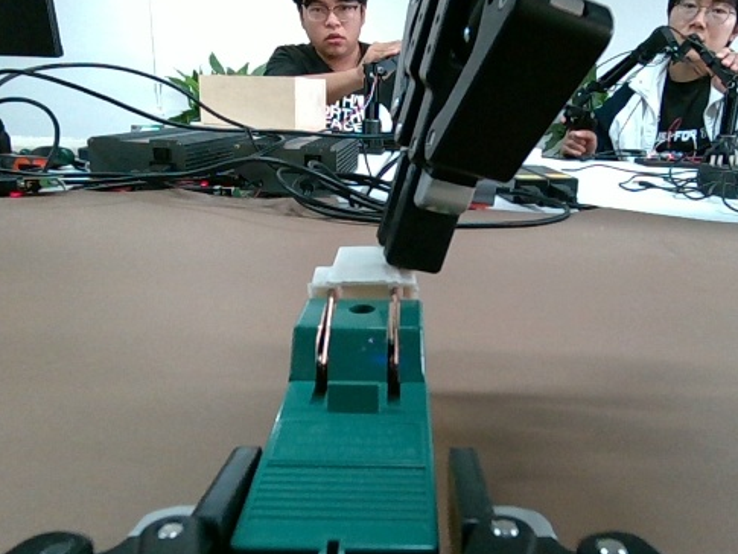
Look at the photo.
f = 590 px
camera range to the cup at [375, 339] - No cup in view
